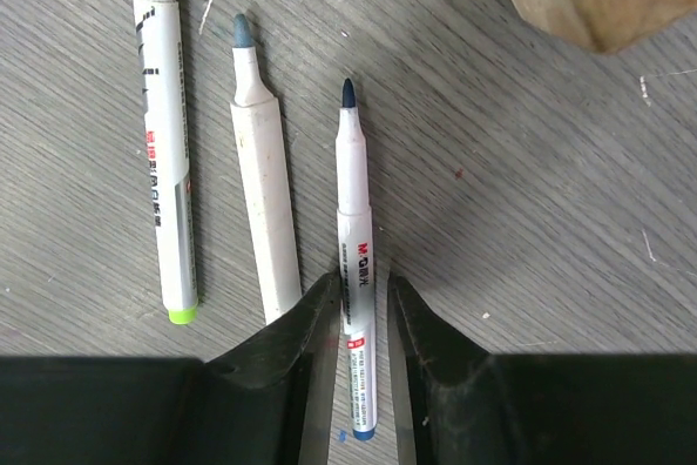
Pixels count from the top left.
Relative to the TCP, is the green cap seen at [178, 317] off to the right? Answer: Nope
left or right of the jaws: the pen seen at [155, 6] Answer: Left
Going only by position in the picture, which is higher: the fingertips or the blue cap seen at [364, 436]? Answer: The fingertips
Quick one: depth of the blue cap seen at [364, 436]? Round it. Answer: 18 cm
